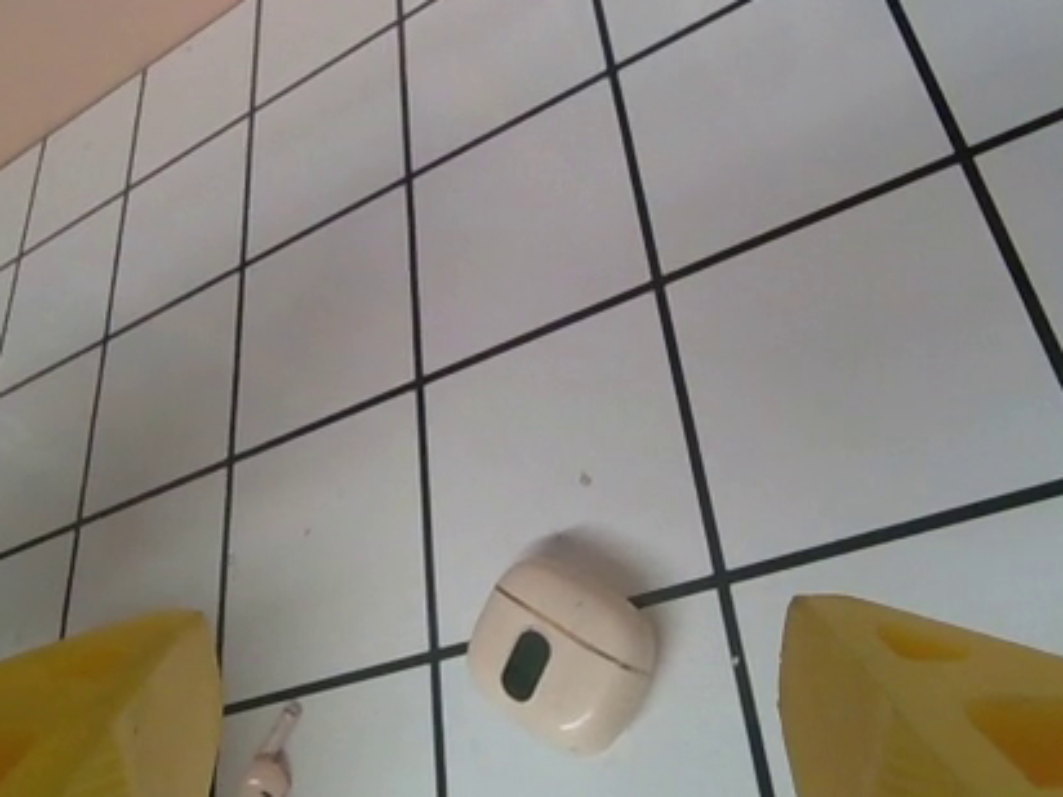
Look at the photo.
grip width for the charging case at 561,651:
5.2 cm
